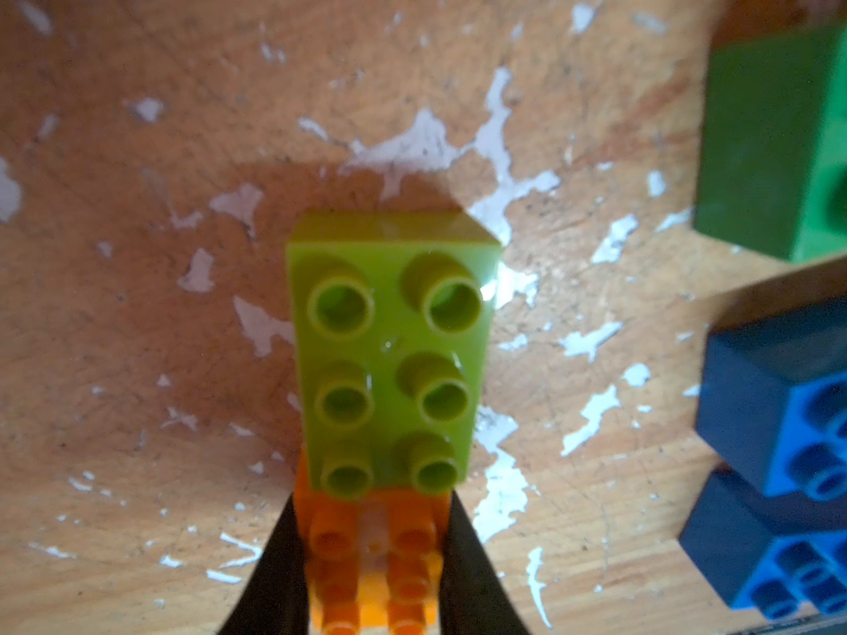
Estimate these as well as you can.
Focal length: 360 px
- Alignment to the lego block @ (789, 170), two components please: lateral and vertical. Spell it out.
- Right two inches / up three inches
